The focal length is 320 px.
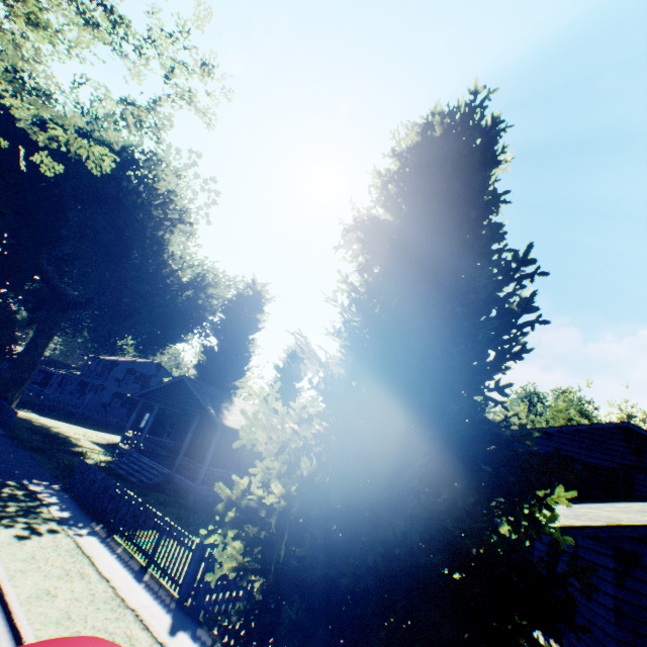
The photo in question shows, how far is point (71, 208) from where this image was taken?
26266mm

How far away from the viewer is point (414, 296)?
22.8ft

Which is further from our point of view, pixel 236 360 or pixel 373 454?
pixel 236 360

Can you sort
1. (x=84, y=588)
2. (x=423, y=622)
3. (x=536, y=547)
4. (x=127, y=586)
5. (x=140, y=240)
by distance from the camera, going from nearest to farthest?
(x=423, y=622) < (x=84, y=588) < (x=127, y=586) < (x=536, y=547) < (x=140, y=240)

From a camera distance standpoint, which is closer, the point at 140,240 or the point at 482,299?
the point at 482,299

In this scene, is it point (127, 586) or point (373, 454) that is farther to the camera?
point (127, 586)

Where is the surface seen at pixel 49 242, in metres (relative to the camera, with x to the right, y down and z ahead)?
(-21.44, -6.36, 25.27)

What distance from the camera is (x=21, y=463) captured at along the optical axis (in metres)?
15.3

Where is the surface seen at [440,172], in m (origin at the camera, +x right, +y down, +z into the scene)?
(2.93, -3.80, 8.12)

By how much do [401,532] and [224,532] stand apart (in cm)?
310

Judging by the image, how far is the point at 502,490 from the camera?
196 inches

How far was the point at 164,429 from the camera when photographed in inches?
1164

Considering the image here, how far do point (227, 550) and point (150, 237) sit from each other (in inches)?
1202

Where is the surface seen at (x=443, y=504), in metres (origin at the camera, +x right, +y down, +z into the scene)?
(2.25, 3.40, 6.06)

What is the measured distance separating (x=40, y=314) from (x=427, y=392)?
51.2 meters

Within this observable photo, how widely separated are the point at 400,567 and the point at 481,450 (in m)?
2.35

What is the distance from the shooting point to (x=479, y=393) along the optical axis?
7043 millimetres

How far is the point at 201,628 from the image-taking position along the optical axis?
7352mm

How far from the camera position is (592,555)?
7.54 m

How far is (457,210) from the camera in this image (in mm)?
8383

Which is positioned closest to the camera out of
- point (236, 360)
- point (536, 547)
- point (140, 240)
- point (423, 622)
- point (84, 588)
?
point (423, 622)

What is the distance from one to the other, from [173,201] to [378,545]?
34.0 meters

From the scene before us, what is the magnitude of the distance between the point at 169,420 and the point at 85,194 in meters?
20.9
